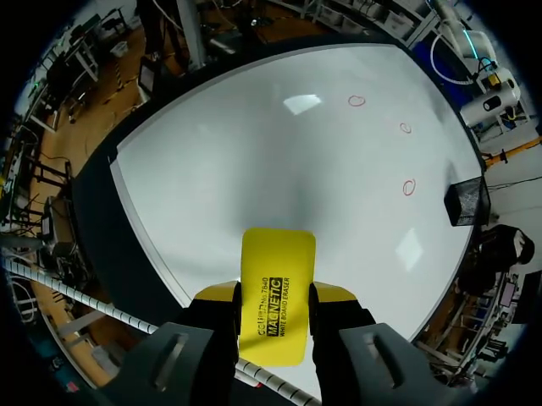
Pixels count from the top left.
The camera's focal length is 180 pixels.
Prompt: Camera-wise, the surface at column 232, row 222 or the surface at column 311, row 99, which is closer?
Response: the surface at column 232, row 222

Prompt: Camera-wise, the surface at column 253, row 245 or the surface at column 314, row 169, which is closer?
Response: the surface at column 253, row 245

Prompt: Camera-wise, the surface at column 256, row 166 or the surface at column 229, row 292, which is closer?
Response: the surface at column 229, row 292

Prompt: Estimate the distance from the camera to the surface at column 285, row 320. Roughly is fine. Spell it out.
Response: ninety-two millimetres

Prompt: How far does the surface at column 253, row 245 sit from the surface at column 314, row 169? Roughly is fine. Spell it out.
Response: one hundred forty millimetres

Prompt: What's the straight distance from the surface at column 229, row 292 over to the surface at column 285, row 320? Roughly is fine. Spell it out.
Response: thirty-nine millimetres

